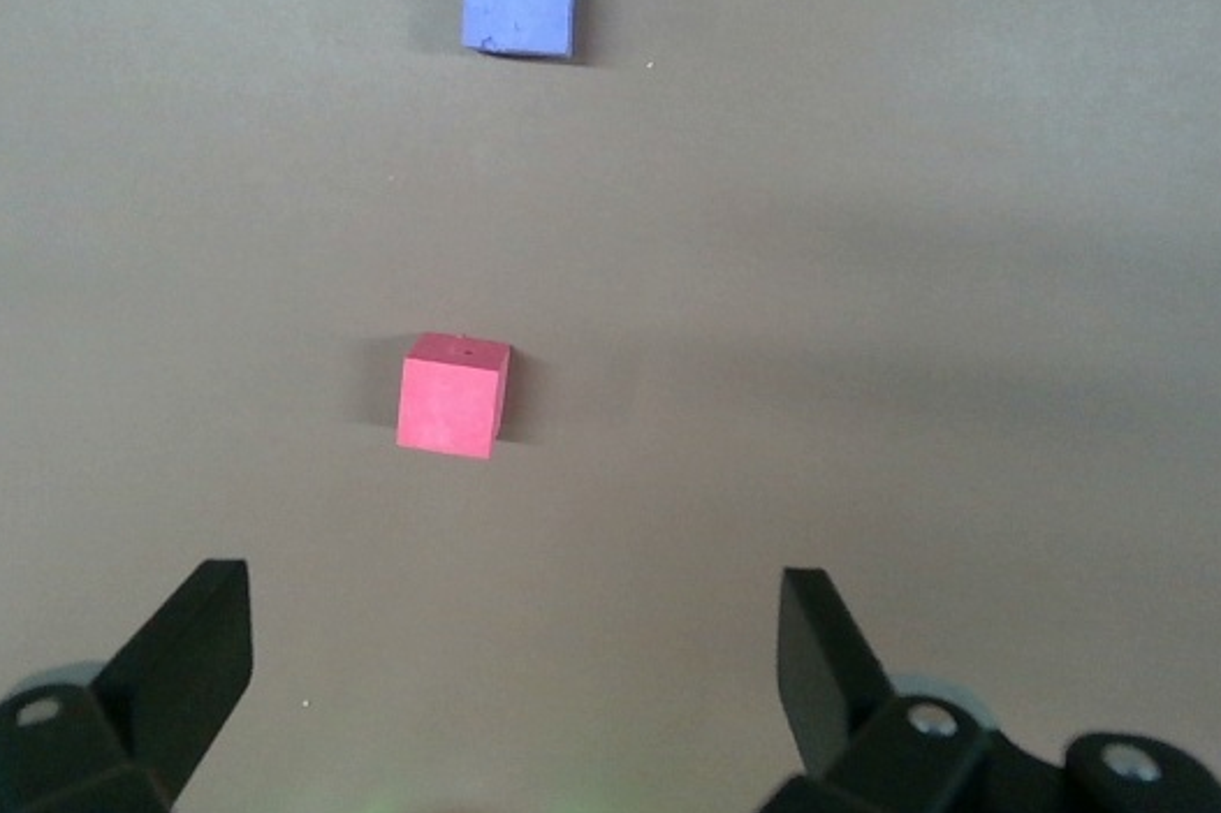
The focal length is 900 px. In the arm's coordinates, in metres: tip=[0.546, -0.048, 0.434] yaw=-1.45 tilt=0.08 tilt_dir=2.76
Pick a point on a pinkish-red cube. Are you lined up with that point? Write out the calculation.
Pinkish-red cube: pixel (450, 394)
Where the gripper would land: (583, 266)
Error right in the image ≈ -0.082 m
Error up in the image ≈ -0.072 m
Image right, in the arm's axes = (cos(yaw), sin(yaw)) = (cos(-1.45), sin(-1.45)) = (0.121, -0.993)
Image up, in the arm's axes = (-sin(yaw), cos(yaw)) = (0.993, 0.121)
Move = error right × image right + error up × image up = -0.082 × (0.121, -0.993) + (-0.072) × (0.993, 0.121) = (-0.081, 0.073) m
Goal = tip + move = (0.546, -0.048) + (-0.081, 0.073) = (0.465, 0.025) m
Length of the move = √((-0.081)² + 0.073²) = 0.109 m
Lined up (within 0.02 m)? 0.109 ≥ 0.02, so no
